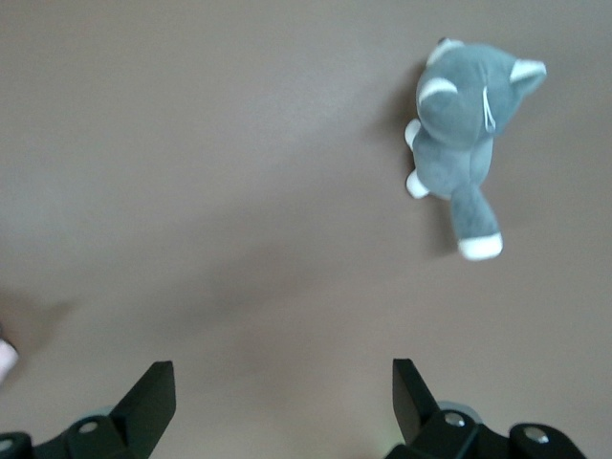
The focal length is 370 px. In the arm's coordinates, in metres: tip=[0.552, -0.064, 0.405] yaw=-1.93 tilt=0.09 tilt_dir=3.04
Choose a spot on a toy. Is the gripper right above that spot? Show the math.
Toy: pixel (472, 86)
Going straight down, the gripper lands at: (292, 216)
Gap right in the image ≈ 0.198 m
Gap up in the image ≈ 0.162 m
Image right, in the arm's axes = (cos(yaw), sin(yaw)) = (cos(-1.93), sin(-1.93)) = (-0.352, -0.936)
Image up, in the arm's axes = (-sin(yaw), cos(yaw)) = (0.936, -0.352)
Move = gap right * image right + gap up * image up = 0.198 * (-0.352, -0.936) + 0.162 * (0.936, -0.352) = (0.082, -0.242) m
Target = tip + move = (0.552, -0.064) + (0.082, -0.242) = (0.634, -0.306) m
Length of the move = sqrt(0.082^2 + (-0.242)^2) = 0.256 m
Lined up (within 0.02 m)? 0.256 >= 0.02, so no
